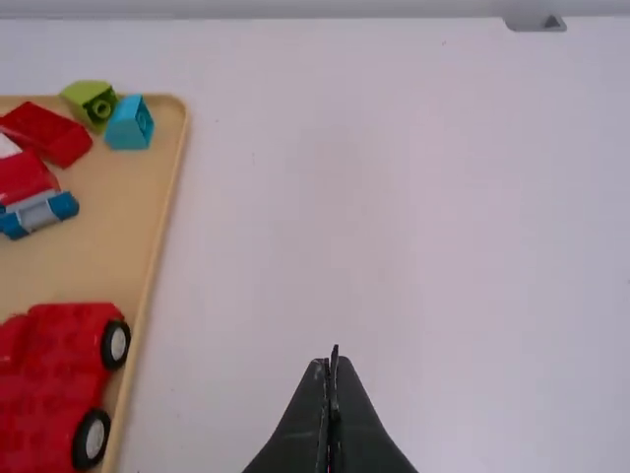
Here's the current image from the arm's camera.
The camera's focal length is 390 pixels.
<question>Would turning the camera right reduce the error in centring the car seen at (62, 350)?
A. yes
B. no</question>
<answer>B</answer>
<question>If the picture were rotated 90 degrees clockwise, would the teal block seen at (130, 125) appear below or above the red block seen at (31, 125)?
A. below
B. above</question>
<answer>A</answer>
<question>Zoomed in at the top of this image and scrolling down, which of the car or the teal block seen at (130, 125) comes into view first?
A. the teal block
B. the car</question>
<answer>A</answer>
<question>In a nearest-first ordering of the red block seen at (31, 125) and the car by distance from the camera, would placing the car second be correct or wrong?
A. correct
B. wrong</question>
<answer>B</answer>
<question>At a constant speed, which of the car or the teal block seen at (130, 125) would the camera reach sooner if heading straight for it?
A. the car
B. the teal block</question>
<answer>A</answer>
